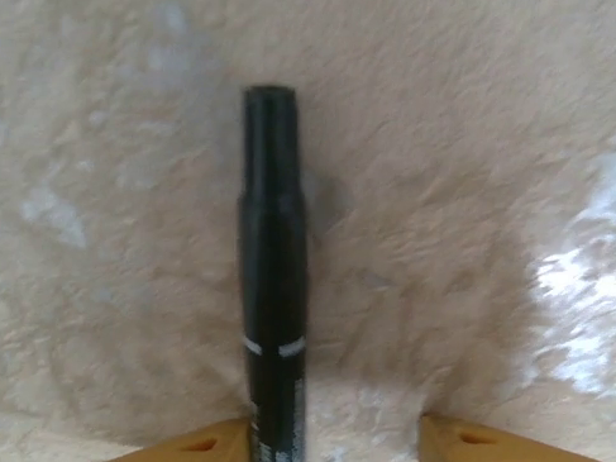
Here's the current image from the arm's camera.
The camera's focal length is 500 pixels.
**What is the distance between the camera and point (49, 460)?**
0.093 m

**Of point (388, 458) and point (448, 155), which sits deeper in the scene?**
Point (388, 458)

**Determine the distance from point (229, 449) to point (263, 317).**
0.025 m

**camera to point (263, 317) distance pls**
0.068 m

**how far is it point (49, 460) to point (141, 310)**
0.043 m

